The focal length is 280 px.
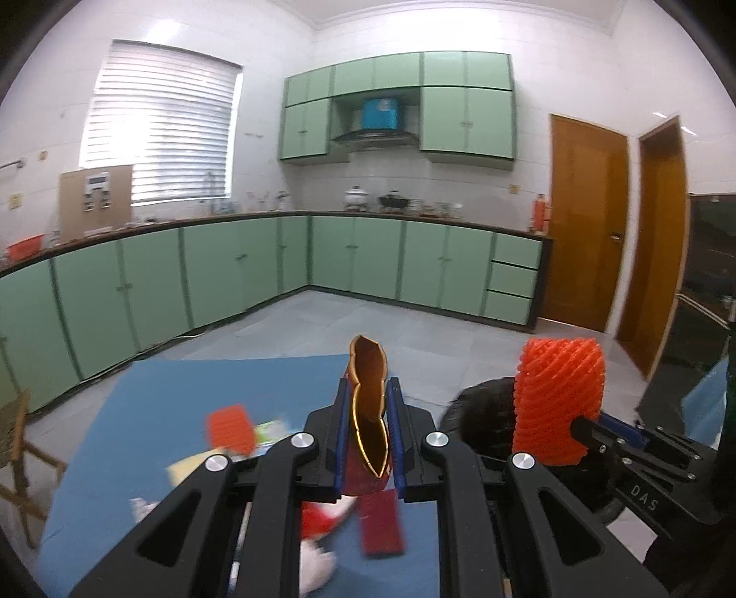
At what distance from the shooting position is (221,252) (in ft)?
5.585

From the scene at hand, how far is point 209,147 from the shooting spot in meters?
1.786

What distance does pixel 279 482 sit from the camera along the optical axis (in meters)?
0.060

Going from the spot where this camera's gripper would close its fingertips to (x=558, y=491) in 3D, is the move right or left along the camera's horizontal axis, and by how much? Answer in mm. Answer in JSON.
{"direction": "right", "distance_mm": 51}

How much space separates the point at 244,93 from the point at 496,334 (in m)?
3.073

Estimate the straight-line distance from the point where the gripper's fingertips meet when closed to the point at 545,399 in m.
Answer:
0.126

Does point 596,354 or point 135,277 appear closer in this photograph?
point 596,354

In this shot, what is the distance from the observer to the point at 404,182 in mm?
2506

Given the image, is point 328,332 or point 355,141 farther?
point 355,141

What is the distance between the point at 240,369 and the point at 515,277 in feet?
6.444

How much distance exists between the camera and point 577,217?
74.07 inches

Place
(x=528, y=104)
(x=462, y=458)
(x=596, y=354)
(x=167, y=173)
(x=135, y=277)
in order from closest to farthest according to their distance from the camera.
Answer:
(x=462, y=458) → (x=596, y=354) → (x=135, y=277) → (x=167, y=173) → (x=528, y=104)

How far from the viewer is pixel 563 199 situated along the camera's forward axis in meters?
1.897

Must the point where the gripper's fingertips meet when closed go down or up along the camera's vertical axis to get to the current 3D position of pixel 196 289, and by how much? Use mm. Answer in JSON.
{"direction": "up", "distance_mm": 184}

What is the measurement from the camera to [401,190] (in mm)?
2534

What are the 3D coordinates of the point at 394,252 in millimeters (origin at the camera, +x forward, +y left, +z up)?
(2261, -215, 490)

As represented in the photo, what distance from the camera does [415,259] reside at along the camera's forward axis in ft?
7.213

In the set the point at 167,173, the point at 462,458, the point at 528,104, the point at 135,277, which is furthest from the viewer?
the point at 528,104

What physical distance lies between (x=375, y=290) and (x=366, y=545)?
2.275m

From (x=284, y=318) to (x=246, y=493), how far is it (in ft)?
6.818

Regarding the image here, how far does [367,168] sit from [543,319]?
7.448 feet

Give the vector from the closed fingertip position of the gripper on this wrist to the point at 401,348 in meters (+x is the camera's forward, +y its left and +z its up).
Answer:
(1.568, -0.203, -0.183)

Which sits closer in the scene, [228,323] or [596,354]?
[596,354]

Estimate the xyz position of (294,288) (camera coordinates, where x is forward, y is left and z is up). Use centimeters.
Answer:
(254.3, 68.2, 22.2)

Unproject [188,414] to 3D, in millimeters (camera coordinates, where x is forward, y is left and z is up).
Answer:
(366, 290, -165)

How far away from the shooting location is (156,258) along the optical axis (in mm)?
1264

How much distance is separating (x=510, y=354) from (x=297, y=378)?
1.575 meters
